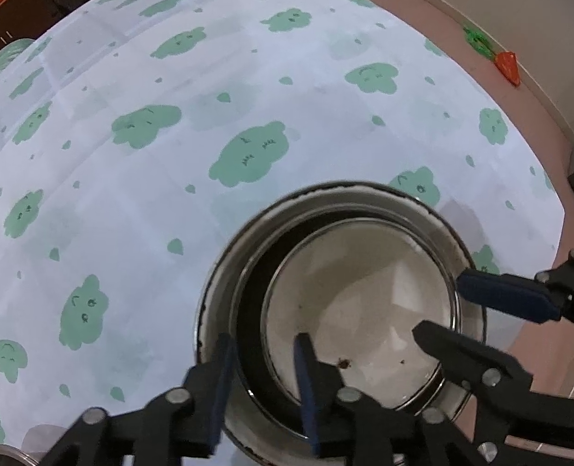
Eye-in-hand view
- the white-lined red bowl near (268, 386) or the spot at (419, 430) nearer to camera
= Not found.
- Given 0.05 m, is the spot at (201, 351) nearer the camera than that?
= No.
- Find the inner bowl and give the pixel.
= (367, 302)
